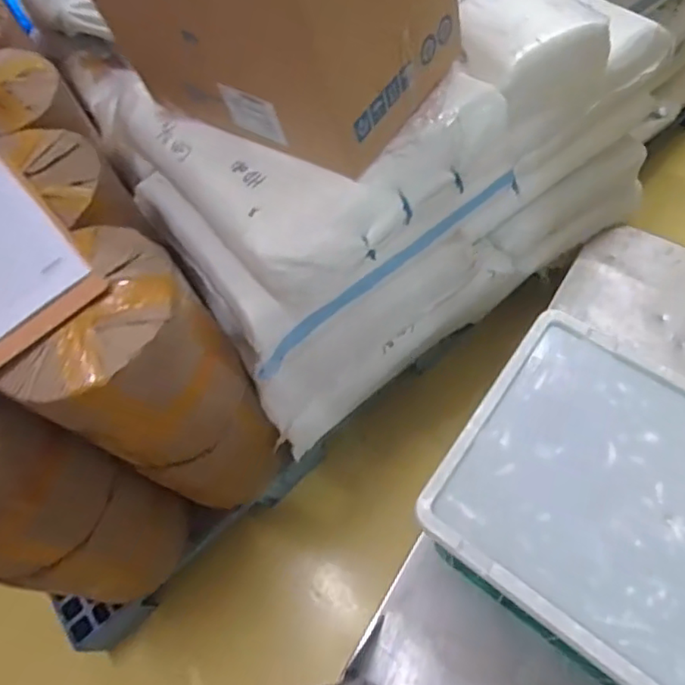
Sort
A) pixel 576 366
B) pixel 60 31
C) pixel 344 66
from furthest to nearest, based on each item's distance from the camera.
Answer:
pixel 60 31 > pixel 576 366 > pixel 344 66

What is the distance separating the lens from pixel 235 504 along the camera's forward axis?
130.8cm

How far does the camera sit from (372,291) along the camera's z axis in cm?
95.9

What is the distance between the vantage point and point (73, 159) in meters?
0.897

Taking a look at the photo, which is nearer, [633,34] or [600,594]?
[600,594]

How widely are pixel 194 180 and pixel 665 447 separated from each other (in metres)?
0.832

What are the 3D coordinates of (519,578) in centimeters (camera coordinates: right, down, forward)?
(25.3, 32.6, 85.7)

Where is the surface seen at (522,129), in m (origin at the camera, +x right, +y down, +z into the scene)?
(0.315, -0.373, 0.948)

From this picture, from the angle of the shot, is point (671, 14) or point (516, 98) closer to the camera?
point (516, 98)

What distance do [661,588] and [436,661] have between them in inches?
18.57

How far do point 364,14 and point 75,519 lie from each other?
0.864m

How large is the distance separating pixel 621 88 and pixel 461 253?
0.457m

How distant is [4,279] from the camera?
78.7cm

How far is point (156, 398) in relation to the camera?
0.868 metres

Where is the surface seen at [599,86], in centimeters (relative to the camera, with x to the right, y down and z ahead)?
(47.2, -46.9, 97.1)

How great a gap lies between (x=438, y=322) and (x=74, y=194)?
0.692 metres

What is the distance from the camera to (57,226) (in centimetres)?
80.6

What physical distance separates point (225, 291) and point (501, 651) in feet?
2.629

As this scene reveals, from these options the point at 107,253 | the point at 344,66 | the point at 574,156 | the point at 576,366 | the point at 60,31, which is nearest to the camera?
the point at 344,66

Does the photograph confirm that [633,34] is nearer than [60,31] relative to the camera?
Yes

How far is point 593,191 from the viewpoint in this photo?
4.191ft

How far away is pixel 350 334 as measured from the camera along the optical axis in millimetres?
1015

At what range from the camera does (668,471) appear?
86.2 cm
